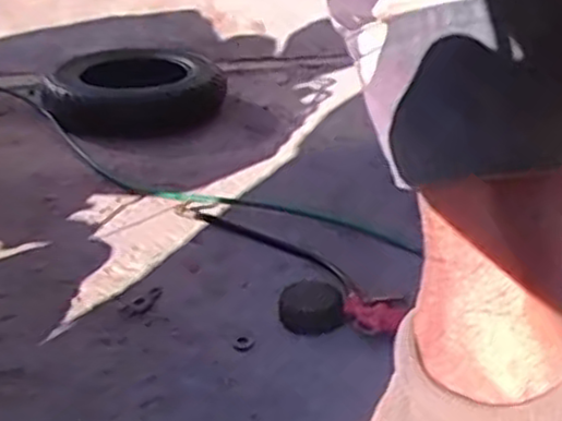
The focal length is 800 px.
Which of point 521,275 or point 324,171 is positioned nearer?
point 521,275

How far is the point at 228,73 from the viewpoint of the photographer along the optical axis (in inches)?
65.17

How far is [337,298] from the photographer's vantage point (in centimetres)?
93.0

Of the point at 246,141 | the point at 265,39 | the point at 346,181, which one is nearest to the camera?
the point at 346,181

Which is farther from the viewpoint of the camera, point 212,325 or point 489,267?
point 212,325

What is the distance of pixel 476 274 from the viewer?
23.2 centimetres

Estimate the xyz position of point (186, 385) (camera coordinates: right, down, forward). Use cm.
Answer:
(-9.6, 17.9, 83.4)

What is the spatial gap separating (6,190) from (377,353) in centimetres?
68.1

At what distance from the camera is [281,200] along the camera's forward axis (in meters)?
1.229

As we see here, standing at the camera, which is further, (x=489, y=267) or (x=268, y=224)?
(x=268, y=224)

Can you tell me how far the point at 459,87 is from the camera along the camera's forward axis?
0.232 meters

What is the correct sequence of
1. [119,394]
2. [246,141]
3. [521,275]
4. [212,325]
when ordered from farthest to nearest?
[246,141]
[212,325]
[119,394]
[521,275]

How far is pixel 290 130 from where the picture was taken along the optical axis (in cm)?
145.9

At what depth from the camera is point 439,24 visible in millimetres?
233

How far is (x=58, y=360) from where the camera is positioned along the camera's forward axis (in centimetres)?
87.2

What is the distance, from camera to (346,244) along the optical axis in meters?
1.079

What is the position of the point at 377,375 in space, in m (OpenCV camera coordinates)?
(0.098, 0.169, 0.814)

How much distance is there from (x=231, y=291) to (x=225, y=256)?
0.093 meters

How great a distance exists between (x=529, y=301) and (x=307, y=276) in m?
0.772

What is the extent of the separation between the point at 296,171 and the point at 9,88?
665mm

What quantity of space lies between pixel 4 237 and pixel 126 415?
16.46 inches

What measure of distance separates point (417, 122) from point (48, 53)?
1.633 meters

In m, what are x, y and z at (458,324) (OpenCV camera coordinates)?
(0.054, 0.034, 0.238)
